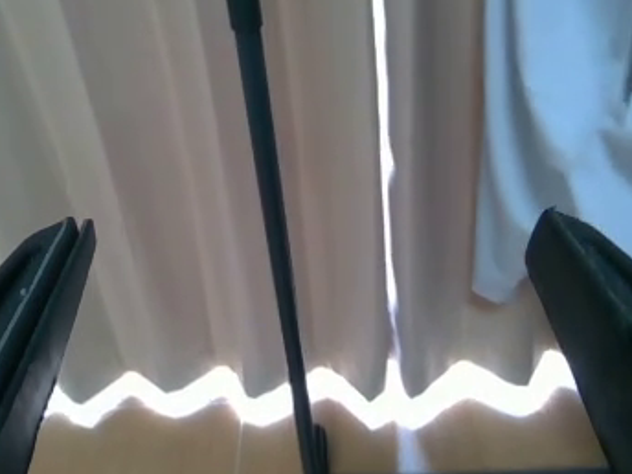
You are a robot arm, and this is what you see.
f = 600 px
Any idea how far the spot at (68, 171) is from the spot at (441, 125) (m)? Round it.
0.52 metres

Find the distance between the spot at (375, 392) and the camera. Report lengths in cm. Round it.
106 centimetres

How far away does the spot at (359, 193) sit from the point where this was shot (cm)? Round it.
85 centimetres

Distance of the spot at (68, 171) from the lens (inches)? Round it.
33 inches

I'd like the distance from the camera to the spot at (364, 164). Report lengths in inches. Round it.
32 inches

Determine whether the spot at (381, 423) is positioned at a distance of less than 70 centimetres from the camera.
no

